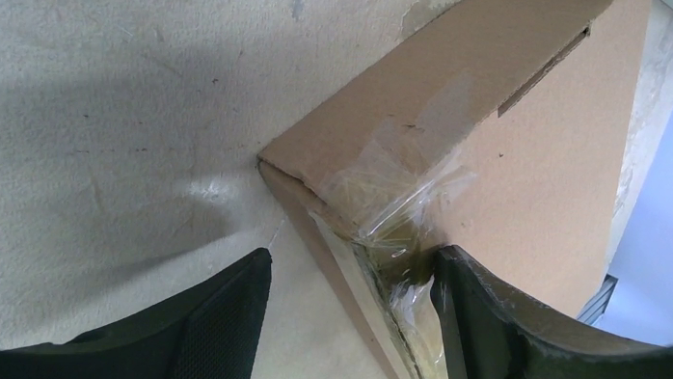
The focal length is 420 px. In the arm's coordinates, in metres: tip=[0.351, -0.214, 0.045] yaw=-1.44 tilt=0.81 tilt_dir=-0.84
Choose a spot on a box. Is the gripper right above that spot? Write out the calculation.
Box: at (459, 150)
Where the gripper would land: (357, 250)
Gap right in the image ~ 0.022 m
Gap up in the image ~ 0.039 m
Image right, in the arm's axes = (cos(yaw), sin(yaw)) = (cos(-1.44), sin(-1.44)) = (0.130, -0.991)
Image up, in the arm's axes = (-sin(yaw), cos(yaw)) = (0.991, 0.130)
Move = gap right * image right + gap up * image up = 0.022 * (0.130, -0.991) + 0.039 * (0.991, 0.130) = (0.042, -0.017) m
New position = tip + move = (0.351, -0.214) + (0.042, -0.017) = (0.393, -0.231) m
Length of the move = sqrt(0.042**2 + (-0.017)**2) = 0.045 m
Lined up (within 0.02 m)? 0.045 >= 0.02, so no
